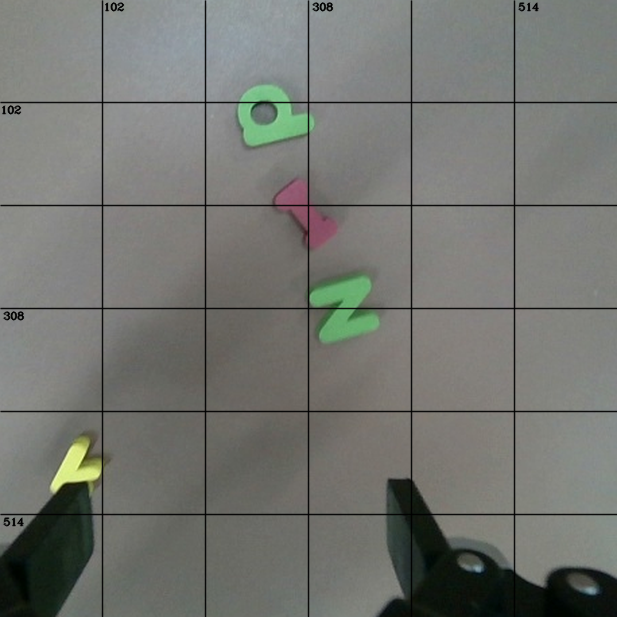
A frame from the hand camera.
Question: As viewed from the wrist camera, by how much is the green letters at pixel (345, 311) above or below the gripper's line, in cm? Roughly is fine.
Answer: 4 up

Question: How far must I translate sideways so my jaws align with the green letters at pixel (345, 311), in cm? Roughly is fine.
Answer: 5 right

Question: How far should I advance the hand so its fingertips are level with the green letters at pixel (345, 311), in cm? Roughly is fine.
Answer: 10

